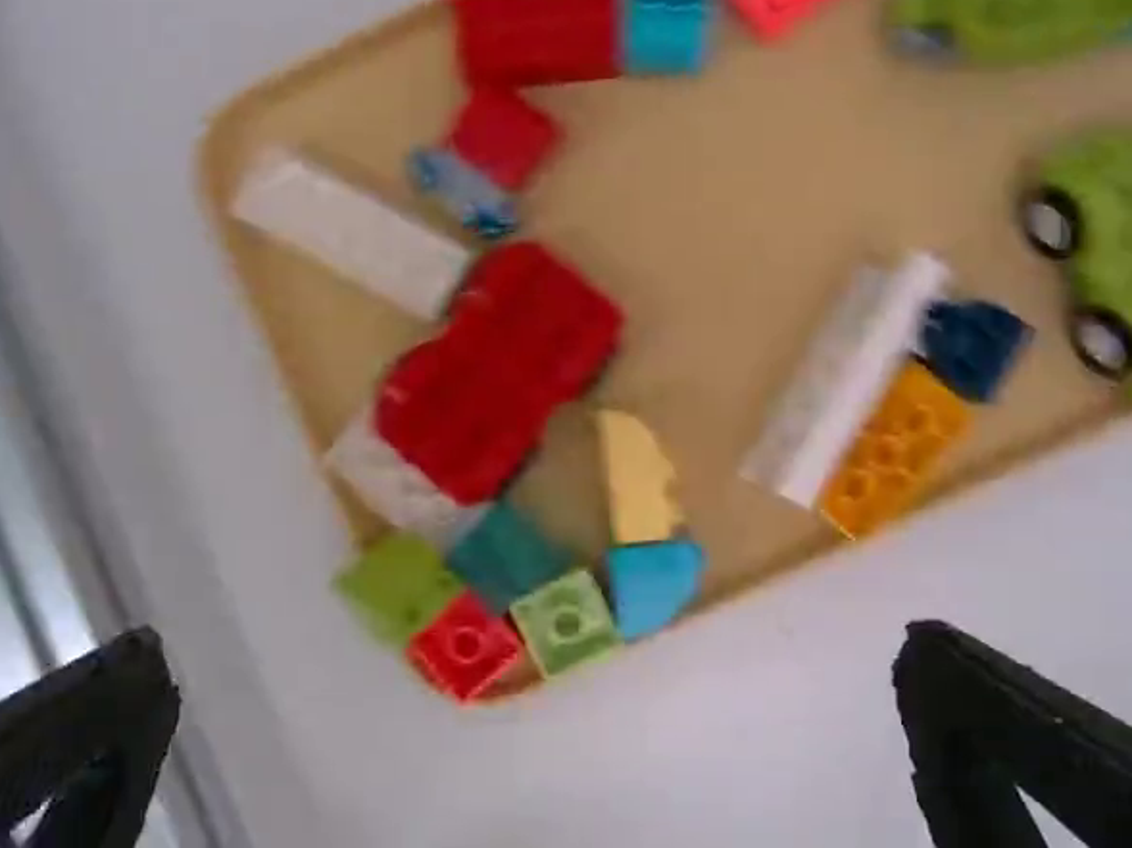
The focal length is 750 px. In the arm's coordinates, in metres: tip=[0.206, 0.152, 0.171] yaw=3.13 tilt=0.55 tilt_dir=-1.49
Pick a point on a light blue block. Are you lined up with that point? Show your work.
Light blue block: at (656, 585)
Where the gripper would land: (565, 529)
Error right in the image ≈ 0.033 m
Error up in the image ≈ -0.018 m
Image right, in the arm's axes = (cos(yaw), sin(yaw)) = (cos(3.13), sin(3.13)) = (-1.000, 0.012)
Image up, in the arm's axes = (-sin(yaw), cos(yaw)) = (-0.012, -1.000)
Move = error right · image right + error up · image up = 0.033 · (-1.000, 0.012) + (-0.018) · (-0.012, -1.000) = (-0.033, 0.018) m
New position = tip + move = (0.206, 0.152) + (-0.033, 0.018) = (0.173, 0.170) m
Distance to move = √((-0.033)² + 0.018²) = 0.038 m
Lined up (within 0.02 m)? 0.038 ≥ 0.02, so no
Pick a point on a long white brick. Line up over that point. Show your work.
Long white brick: at (846, 381)
Where the gripper would land: (565, 529)
Error right in the image ≈ 0.098 m
Error up in the image ≈ 0.053 m
Image right, in the arm's axes = (cos(yaw), sin(yaw)) = (cos(3.13), sin(3.13)) = (-1.000, 0.012)
Image up, in the arm's axes = (-sin(yaw), cos(yaw)) = (-0.012, -1.000)
Move = error right · image right + error up · image up = 0.098 · (-1.000, 0.012) + 0.053 · (-0.012, -1.000) = (-0.099, -0.052) m
New position = tip + move = (0.206, 0.152) + (-0.099, -0.052) = (0.107, 0.100) m
Distance to move = √((-0.099)² + (-0.052)²) = 0.112 m
Lined up before the move (within 0.02 m)? 0.112 ≥ 0.02, so no
